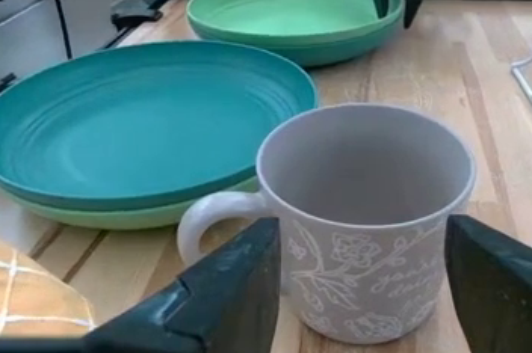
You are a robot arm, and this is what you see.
If this picture were projected onto a screen, which side would the light green plate at pixel (x=160, y=216) be on for the audience in front: left or right?
=> left
Which side edge of the image, right or left, would the cup reach first if pushed sideways along the shortest route out?
=> right
